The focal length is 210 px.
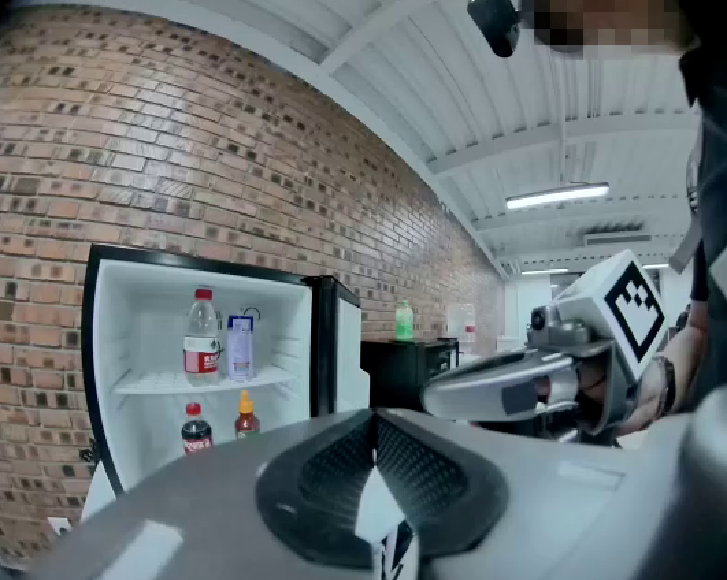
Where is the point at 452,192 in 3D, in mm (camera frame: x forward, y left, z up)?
(2450, -1138, 1287)

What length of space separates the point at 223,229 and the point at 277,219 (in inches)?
8.48

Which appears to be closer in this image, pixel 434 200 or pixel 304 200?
pixel 304 200

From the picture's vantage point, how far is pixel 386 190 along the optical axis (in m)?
1.357

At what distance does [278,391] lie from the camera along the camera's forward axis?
0.476 metres

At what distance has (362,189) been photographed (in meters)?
1.177

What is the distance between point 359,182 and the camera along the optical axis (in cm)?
116.2

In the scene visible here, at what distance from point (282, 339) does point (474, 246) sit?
3.230 metres

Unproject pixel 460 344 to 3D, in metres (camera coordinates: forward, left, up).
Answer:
(1.580, -0.811, -0.442)

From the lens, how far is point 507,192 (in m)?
2.369

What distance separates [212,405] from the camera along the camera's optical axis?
0.410 metres

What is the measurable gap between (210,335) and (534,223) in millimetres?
3972

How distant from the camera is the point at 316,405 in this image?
37.7 cm

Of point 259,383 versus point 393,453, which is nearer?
point 393,453

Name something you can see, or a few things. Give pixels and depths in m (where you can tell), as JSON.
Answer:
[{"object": "blue-labelled bottle", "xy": [241, 346], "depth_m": 0.365}, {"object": "green bottle", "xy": [404, 323], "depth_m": 1.072}, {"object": "orange-capped bottle", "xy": [244, 416], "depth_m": 0.346}, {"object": "clear red-labelled water bottle", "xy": [203, 335]}, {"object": "dark cola bottle", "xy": [197, 431], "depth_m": 0.272}]

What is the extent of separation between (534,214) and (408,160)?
244.3 cm

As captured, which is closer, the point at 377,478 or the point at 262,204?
the point at 377,478

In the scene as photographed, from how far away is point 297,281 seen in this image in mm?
413
